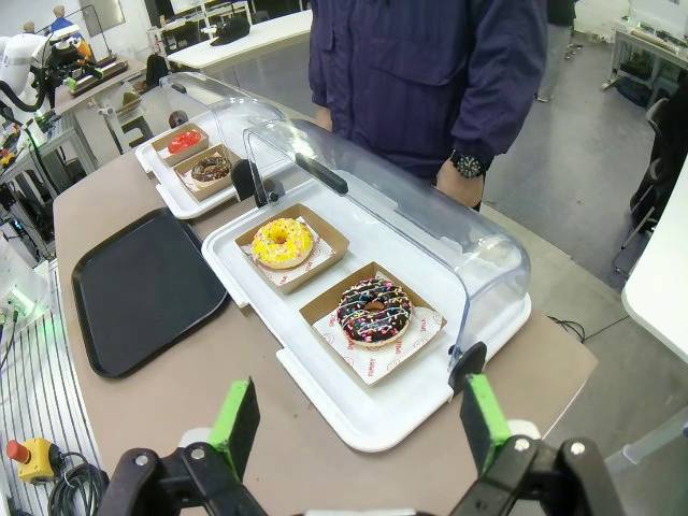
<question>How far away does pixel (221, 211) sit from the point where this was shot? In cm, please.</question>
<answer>70.5 centimeters.</answer>
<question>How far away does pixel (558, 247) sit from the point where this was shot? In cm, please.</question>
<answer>149.9 centimeters.</answer>
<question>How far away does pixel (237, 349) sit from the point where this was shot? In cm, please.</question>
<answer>49.8 centimeters.</answer>
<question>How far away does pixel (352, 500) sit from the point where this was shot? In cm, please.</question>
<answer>35.6 centimeters.</answer>
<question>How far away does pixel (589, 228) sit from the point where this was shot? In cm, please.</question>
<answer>152.1 centimeters.</answer>
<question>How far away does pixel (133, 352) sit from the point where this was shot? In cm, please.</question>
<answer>52.1 centimeters.</answer>
